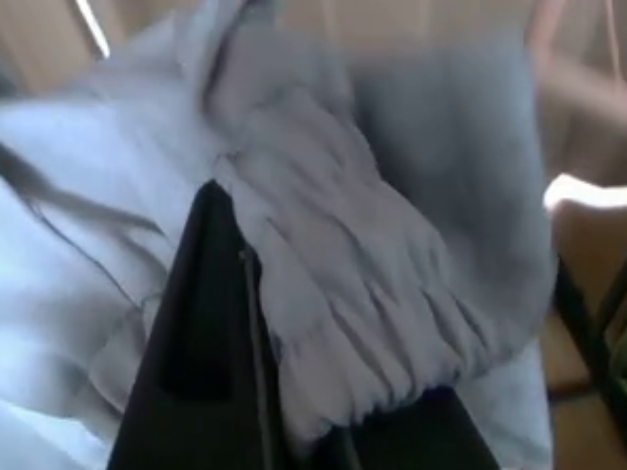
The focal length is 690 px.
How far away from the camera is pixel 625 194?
129.8cm

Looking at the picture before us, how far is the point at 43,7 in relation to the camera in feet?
2.365

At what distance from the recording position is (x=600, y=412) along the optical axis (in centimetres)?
112.4

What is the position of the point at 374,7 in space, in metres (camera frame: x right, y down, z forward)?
(0.068, -0.272, 0.836)

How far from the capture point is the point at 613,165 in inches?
48.93

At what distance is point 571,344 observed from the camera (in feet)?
3.872

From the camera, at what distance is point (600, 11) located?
93.5 cm

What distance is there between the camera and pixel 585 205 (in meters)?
1.297

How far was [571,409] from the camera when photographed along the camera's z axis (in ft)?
3.707

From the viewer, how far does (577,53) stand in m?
0.992
